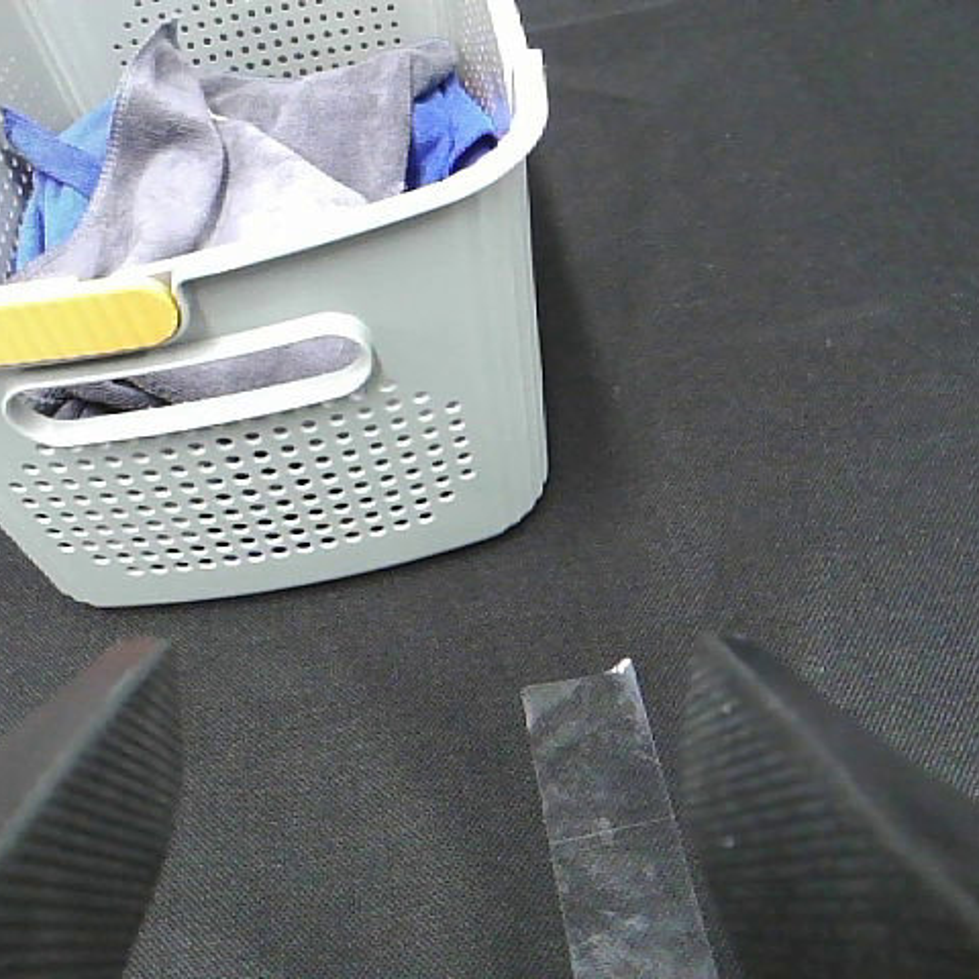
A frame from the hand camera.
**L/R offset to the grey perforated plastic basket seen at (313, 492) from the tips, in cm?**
Probably 4.1 centimetres left.

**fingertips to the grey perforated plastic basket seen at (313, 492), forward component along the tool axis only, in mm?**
257 millimetres forward.

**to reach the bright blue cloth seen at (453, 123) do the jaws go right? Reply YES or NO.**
YES

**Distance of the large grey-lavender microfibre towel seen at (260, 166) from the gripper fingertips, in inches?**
Estimated at 16.3 inches.

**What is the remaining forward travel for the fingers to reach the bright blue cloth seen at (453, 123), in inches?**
17.3 inches in the pointing direction.

